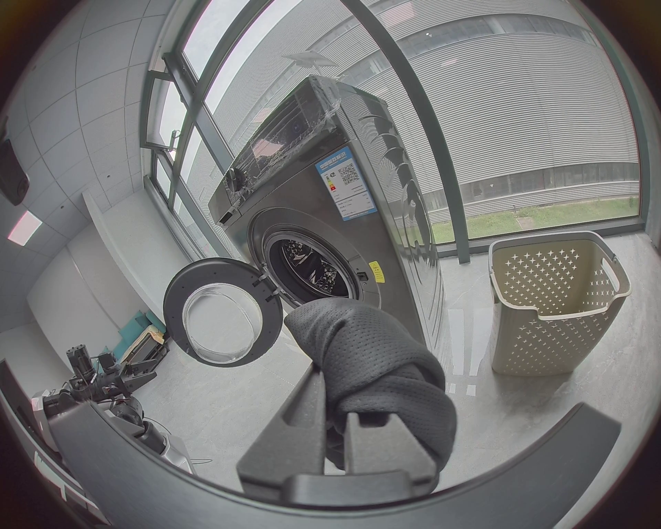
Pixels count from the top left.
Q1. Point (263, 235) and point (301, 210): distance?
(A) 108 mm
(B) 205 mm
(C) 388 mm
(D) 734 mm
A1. B

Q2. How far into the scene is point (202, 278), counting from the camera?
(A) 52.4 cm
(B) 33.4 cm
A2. A

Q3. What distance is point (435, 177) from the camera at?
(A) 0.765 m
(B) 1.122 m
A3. A

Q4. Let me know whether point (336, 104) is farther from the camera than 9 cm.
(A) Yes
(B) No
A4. A

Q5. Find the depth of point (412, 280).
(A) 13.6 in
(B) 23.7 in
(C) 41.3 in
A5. A

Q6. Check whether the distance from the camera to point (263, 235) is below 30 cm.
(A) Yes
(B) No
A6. B

